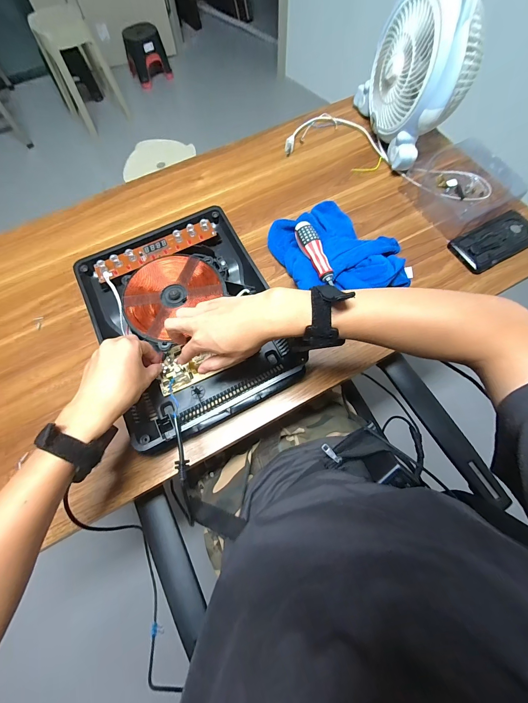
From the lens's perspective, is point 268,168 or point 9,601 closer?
point 9,601

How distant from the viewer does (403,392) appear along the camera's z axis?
0.541m

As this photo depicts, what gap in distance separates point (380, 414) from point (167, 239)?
60.9 centimetres

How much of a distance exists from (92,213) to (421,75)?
680 millimetres

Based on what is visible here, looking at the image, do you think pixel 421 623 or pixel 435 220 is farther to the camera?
pixel 435 220

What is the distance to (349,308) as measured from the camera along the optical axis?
29.9 cm

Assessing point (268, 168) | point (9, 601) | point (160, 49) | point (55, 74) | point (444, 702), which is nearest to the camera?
point (444, 702)

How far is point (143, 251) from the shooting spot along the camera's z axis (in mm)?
482

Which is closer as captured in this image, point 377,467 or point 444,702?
point 444,702

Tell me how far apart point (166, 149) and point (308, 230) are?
920mm

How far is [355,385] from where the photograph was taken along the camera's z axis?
0.740 meters

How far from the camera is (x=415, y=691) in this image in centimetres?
17.6

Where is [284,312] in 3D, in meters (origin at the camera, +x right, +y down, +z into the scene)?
(0.023, -0.042, 0.313)

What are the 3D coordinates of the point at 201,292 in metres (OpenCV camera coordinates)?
(-0.099, -0.093, 0.452)

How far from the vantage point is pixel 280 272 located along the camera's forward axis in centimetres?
53.2

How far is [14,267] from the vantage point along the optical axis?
560mm

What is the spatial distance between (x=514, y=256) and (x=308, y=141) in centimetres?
50.0

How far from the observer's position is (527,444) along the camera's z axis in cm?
22.9

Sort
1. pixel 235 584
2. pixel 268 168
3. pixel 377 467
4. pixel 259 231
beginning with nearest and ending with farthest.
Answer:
pixel 235 584 < pixel 377 467 < pixel 259 231 < pixel 268 168

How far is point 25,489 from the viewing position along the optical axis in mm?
252

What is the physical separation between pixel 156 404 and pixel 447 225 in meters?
0.623

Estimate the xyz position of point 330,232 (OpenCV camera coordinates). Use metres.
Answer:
(0.124, -0.223, 0.537)

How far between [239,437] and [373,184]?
1.938 feet
